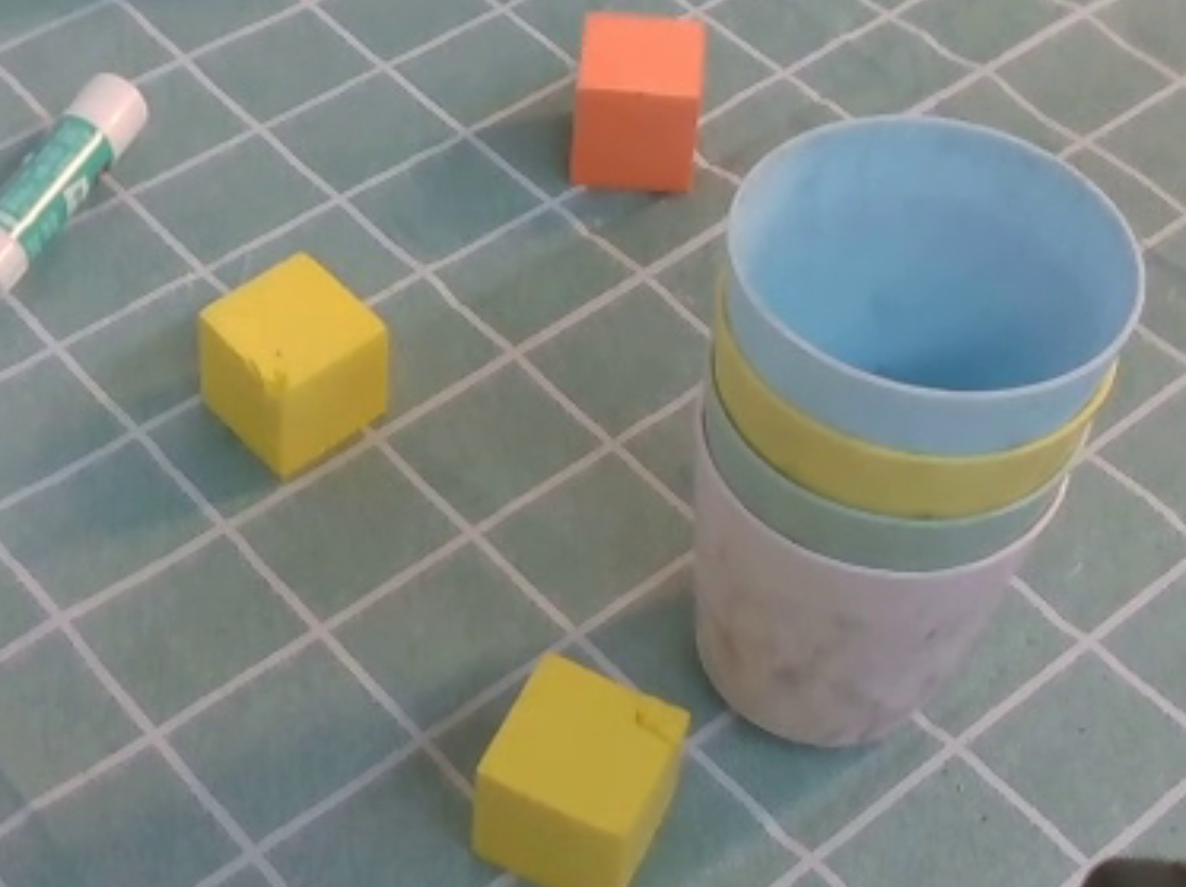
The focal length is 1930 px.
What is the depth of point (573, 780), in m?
0.40
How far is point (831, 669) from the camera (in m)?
0.41
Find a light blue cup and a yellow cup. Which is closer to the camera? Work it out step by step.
Light blue cup: at (936, 290), depth: about 39.2 cm
Yellow cup: at (885, 481), depth: about 35.5 cm
Depths: 35.5 < 39.2
Closer: yellow cup
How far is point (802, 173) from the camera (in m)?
0.37
